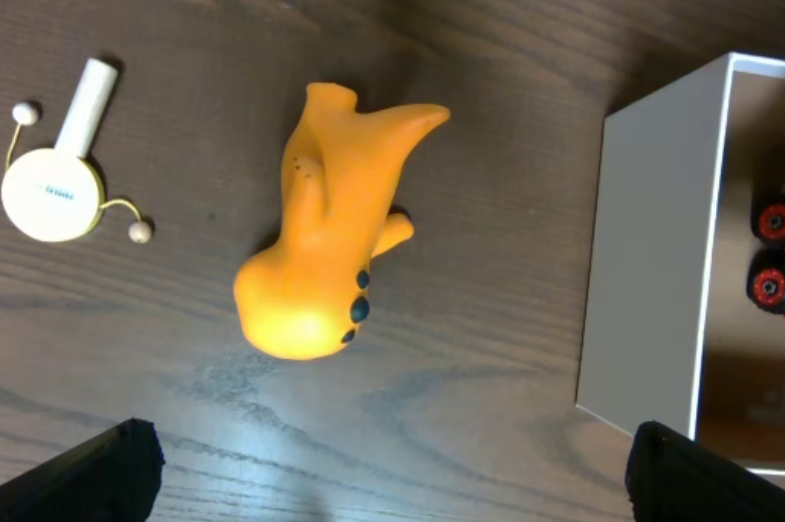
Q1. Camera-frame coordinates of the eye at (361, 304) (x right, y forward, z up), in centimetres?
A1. (-1.3, 24.3, -1.6)

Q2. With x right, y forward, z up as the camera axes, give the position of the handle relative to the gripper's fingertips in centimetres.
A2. (-16.0, 17.1, 12.6)

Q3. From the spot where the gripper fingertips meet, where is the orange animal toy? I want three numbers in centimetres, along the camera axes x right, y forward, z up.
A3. (-3.8, 13.8, 3.0)

